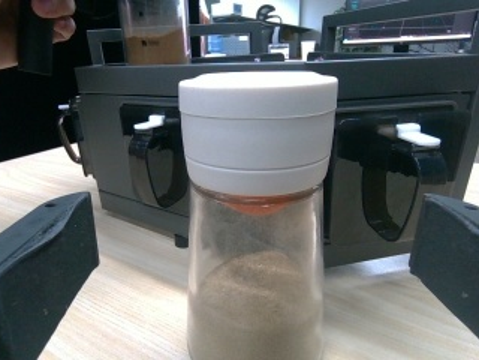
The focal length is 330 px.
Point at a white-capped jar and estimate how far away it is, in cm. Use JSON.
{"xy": [256, 116], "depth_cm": 10.1}
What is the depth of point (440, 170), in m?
0.161
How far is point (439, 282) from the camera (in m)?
0.084
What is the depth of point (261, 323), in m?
0.128
